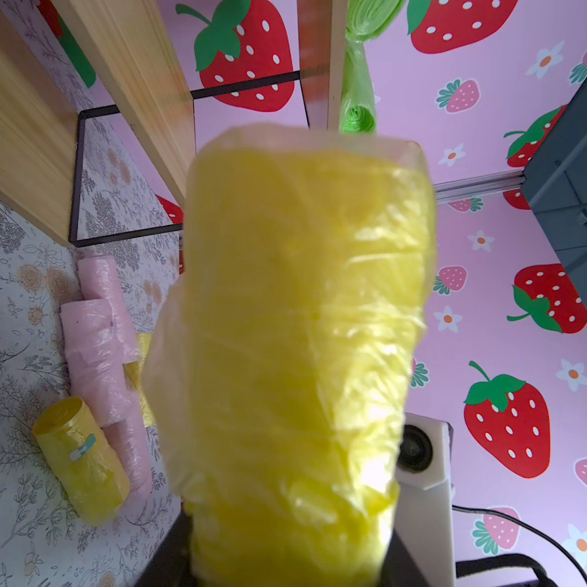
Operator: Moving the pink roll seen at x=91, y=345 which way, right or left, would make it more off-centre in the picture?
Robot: left
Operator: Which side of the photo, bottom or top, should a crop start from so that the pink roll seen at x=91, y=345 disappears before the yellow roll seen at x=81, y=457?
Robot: top
